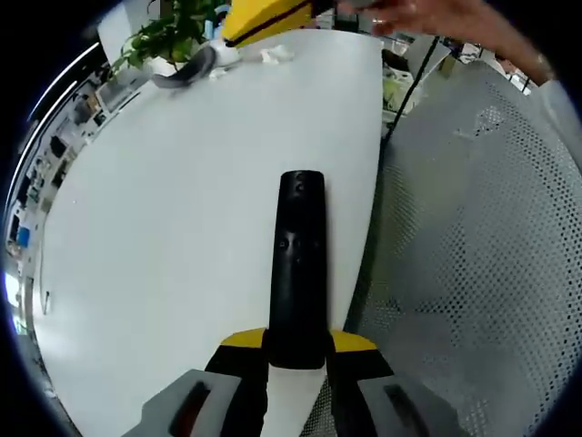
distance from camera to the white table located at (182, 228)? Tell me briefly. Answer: It's roughly 15.6 centimetres from the lens.
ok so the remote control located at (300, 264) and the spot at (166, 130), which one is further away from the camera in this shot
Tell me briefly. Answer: That's the spot at (166, 130).
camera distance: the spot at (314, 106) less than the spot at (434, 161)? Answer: No.
